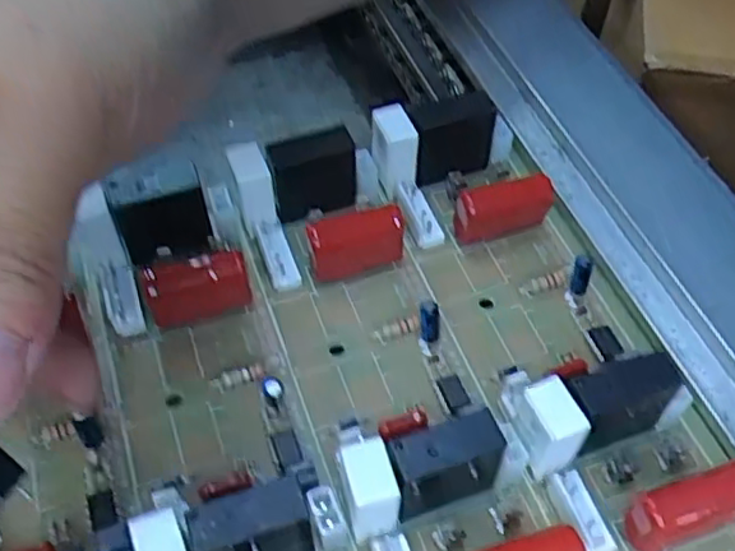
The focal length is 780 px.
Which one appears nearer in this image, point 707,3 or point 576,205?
point 576,205

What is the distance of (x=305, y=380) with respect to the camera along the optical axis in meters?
0.207

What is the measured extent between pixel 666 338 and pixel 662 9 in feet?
2.120

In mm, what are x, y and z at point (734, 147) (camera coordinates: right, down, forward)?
(371, -130, 788)

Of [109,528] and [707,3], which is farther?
[707,3]

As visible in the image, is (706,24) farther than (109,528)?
Yes

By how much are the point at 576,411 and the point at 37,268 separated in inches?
4.50

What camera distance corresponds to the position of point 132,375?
0.207m

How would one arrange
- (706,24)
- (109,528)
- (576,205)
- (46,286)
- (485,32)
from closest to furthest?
1. (46,286)
2. (109,528)
3. (576,205)
4. (485,32)
5. (706,24)

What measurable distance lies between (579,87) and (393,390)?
0.119 meters

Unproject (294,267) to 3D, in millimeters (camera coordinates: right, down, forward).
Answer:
(-21, -2, 224)

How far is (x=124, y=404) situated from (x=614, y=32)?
30.01 inches

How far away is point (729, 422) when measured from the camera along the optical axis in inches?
7.64

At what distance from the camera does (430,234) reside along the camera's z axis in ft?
0.753

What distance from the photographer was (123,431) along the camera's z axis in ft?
0.646

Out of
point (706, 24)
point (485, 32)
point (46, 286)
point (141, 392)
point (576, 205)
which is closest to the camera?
point (46, 286)

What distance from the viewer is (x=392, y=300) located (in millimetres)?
221

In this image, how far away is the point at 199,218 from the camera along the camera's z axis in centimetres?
21.9

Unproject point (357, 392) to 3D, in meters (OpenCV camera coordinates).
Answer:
(-0.003, 0.031, 0.204)

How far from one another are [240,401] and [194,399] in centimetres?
1.2

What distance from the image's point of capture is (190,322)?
215 mm

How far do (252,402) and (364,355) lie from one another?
3.2 cm

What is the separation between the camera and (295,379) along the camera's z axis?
20.7 cm
